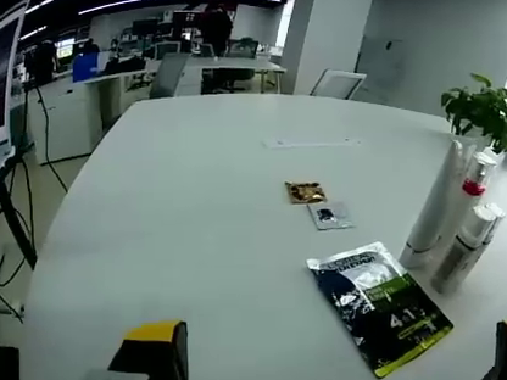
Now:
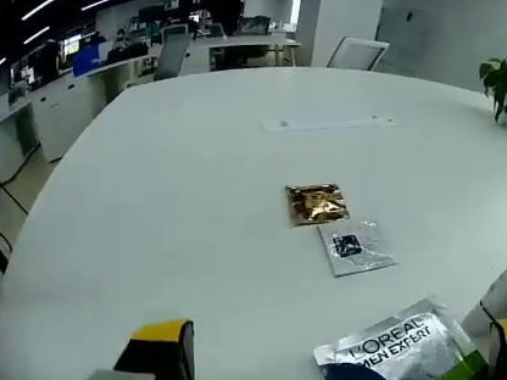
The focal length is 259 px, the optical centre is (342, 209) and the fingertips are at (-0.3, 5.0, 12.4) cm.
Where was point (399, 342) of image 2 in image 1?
[356, 262]
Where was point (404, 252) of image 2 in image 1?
[361, 220]
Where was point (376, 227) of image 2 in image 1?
[344, 206]
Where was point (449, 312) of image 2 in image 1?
[389, 250]
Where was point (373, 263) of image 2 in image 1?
[343, 225]
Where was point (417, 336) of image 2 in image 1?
[367, 261]
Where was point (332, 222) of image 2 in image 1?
[316, 202]
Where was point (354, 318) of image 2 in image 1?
[329, 250]
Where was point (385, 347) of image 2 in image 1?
[348, 264]
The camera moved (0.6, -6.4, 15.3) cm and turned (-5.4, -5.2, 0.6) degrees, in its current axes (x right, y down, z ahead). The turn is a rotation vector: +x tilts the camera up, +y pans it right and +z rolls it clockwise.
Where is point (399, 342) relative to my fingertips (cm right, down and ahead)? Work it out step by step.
In image 1: (356, 262)
Lens distortion: too large to triangulate
Depth ≈ 17.3 cm
Right of the camera ≈ 4.3 cm
Down from the camera ≈ 10.0 cm
Offset = (right, down, depth) − fingertips = (4.3, 10.0, 17.3) − (-0.3, 5.0, 12.4) = (4.6, 5.0, 4.9) cm
Between the fingers? no
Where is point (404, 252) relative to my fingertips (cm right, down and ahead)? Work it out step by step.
In image 1: (361, 220)
Lens distortion: small
With the camera's turn undone = (361, 220) rotated by (5.4, 5.2, -0.6) degrees = (385, 195)
Parallax in y = 195 − 252 = -57 px
Pixels from centre = 195 − 209 = -14 px
Depth = (focal length × move down − pixels from centre × move ahead) ÷ parallax = (259 × (-6.4) − (-14) × 15.3) ÷ (-57) = (-1657.6 − (-214.2)) ÷ (-57) = -1443.4 ÷ (-57) = 25.3 cm
Right of the camera = (x − centre x) × depth ÷ focal length = (404 − 342) × 25.3 ÷ 259 = 6.1 cm
Down from the camera = (y − centre y) × depth ÷ focal length = (252 − 209) × 25.3 ÷ 259 = 4.2 cm
Offset = (right, down, depth) − fingertips = (6.1, 4.2, 25.3) − (-0.3, 5.0, 12.4) = (6.4, -0.8, 12.9) cm
Between the fingers? no
